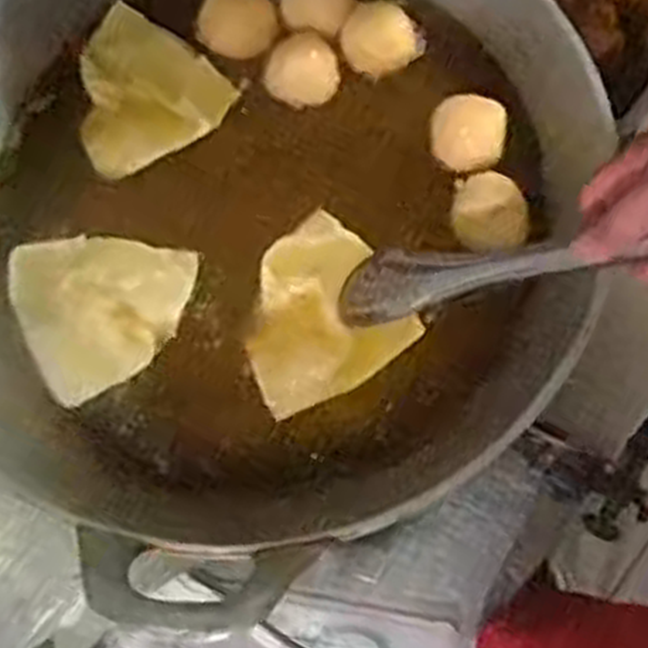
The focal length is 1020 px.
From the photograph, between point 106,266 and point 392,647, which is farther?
point 392,647

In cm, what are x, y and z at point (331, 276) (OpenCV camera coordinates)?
(0.6, -3.1, 67.6)

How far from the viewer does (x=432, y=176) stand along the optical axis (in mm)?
700

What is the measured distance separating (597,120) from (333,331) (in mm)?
218

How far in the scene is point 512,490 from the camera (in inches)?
32.14

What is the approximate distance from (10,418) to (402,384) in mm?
245

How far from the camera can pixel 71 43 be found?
753mm

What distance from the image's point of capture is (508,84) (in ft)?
2.334

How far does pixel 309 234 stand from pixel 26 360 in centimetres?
19.9

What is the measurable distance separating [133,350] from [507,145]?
11.46 inches

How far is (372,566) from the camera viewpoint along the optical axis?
2.655 ft

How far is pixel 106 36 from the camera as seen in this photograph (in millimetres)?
757

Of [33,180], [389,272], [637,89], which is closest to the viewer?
[389,272]

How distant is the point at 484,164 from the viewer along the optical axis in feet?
2.268

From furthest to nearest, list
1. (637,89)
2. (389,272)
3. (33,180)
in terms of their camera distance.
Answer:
(637,89) > (33,180) > (389,272)

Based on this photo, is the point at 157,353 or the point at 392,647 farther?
the point at 392,647

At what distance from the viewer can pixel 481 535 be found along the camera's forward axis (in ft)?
2.645

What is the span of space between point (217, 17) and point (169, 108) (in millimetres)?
84

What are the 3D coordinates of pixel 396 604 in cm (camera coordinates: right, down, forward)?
(5.8, 22.4, 80.0)

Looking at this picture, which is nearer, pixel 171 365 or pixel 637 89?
pixel 171 365

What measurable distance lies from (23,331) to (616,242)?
0.382 m

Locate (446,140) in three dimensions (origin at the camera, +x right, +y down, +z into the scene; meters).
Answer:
(0.084, -0.124, 0.700)

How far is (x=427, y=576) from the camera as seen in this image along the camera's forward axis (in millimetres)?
803
